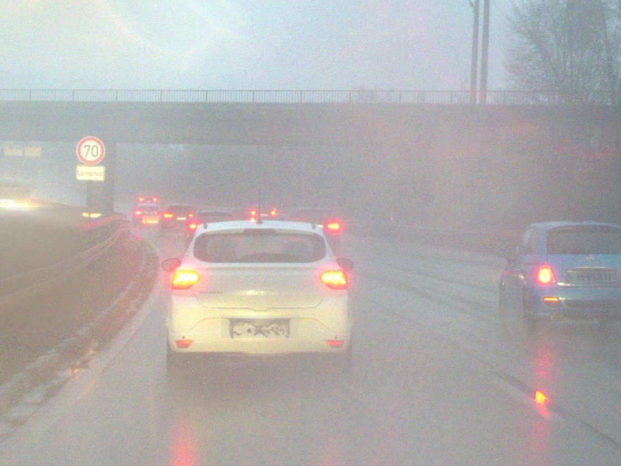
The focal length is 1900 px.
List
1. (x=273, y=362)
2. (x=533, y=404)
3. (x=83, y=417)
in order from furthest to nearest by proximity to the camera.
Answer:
(x=83, y=417) → (x=533, y=404) → (x=273, y=362)

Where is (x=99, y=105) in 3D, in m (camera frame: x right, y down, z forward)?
(-5.56, -3.36, 50.20)

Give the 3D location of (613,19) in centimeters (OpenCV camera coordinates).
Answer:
(804, -564, 5041)

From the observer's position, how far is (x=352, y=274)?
16.4 metres

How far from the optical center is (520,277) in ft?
77.3

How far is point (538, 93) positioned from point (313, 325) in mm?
35098

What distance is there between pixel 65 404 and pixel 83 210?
5.13 meters

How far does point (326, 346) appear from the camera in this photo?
53.5 feet

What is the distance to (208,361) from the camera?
641 inches

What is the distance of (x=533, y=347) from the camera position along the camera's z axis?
2357 cm

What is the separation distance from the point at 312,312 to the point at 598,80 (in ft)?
116

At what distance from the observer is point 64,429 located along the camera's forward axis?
5007 centimetres

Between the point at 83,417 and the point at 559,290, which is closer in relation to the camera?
the point at 559,290

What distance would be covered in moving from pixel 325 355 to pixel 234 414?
928mm

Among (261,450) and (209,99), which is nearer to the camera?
(261,450)

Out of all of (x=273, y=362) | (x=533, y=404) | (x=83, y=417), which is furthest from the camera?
(x=83, y=417)

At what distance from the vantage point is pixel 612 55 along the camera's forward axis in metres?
50.3

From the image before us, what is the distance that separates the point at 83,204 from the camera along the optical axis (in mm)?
50282

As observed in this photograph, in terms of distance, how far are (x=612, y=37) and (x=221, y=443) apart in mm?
35760

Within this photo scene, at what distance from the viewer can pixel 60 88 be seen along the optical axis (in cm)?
5008

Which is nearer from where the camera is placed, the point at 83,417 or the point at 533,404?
the point at 533,404

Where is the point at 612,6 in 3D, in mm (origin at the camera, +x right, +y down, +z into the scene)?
(7985, -5955, 50239)

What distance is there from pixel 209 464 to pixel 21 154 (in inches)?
1370
